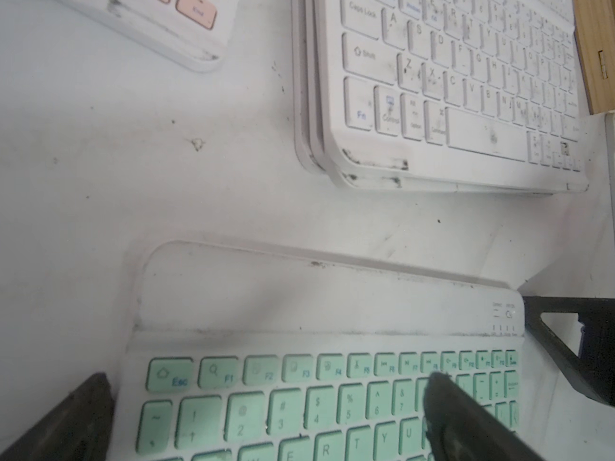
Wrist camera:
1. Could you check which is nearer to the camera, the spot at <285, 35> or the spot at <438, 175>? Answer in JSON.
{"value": "spot at <285, 35>"}
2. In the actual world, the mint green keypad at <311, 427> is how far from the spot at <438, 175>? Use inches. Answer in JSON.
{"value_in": 4.6}
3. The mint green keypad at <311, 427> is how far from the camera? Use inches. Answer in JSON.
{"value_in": 5.2}
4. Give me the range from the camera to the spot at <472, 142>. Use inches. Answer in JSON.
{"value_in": 6.8}
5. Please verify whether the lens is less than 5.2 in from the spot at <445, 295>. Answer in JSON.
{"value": false}
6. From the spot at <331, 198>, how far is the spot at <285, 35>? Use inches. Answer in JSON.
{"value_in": 2.7}
